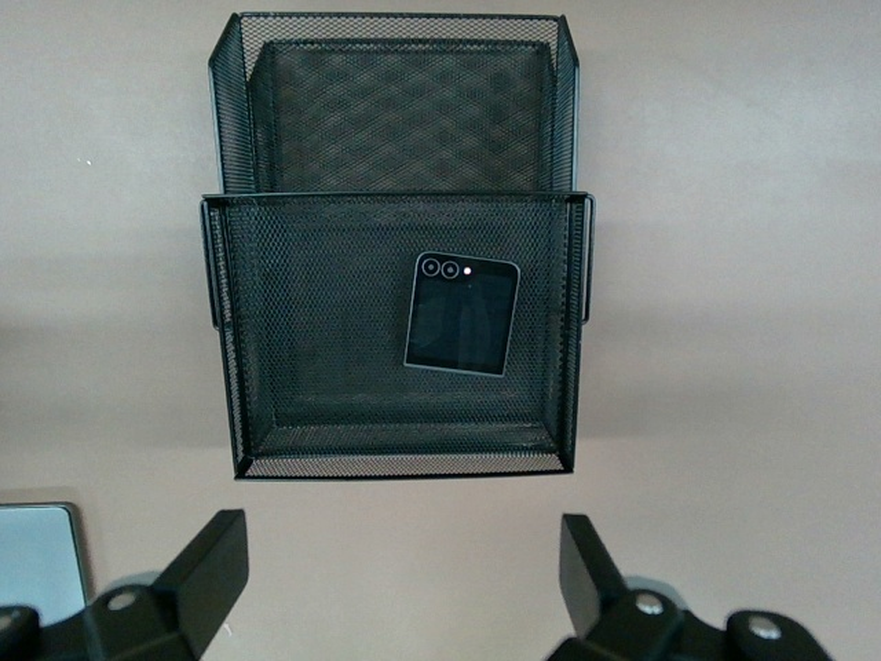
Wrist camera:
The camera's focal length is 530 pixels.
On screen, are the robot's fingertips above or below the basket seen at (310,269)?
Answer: Below
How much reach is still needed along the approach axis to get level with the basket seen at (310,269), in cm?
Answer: 34.2 cm
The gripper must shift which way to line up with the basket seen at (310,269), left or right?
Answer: Left
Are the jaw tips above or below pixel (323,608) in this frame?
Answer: Above
